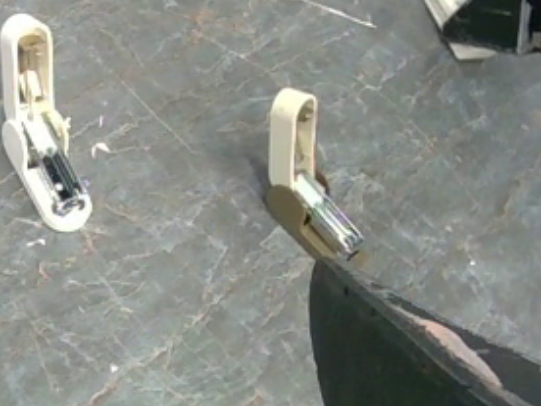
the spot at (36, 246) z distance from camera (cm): 42.4
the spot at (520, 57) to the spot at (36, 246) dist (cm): 40.8
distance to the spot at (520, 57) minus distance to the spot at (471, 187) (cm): 8.9
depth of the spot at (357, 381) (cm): 13.0
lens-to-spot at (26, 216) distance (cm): 42.9
